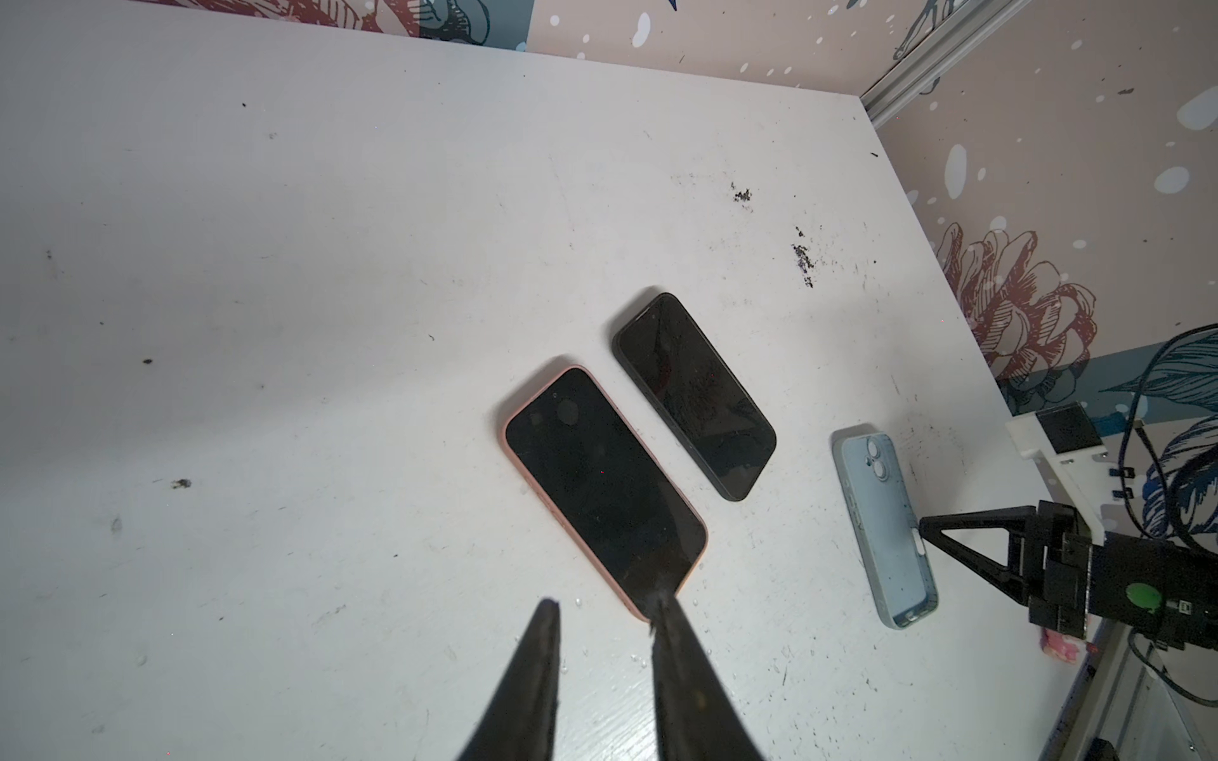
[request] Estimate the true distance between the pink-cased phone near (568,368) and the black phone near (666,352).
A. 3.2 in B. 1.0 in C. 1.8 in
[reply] A
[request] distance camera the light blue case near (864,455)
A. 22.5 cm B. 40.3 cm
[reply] B
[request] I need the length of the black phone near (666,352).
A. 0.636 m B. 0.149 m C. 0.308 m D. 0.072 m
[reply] B
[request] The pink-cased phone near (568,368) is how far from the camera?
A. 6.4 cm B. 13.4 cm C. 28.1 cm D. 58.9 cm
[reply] C
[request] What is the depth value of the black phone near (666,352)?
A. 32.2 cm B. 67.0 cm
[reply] A
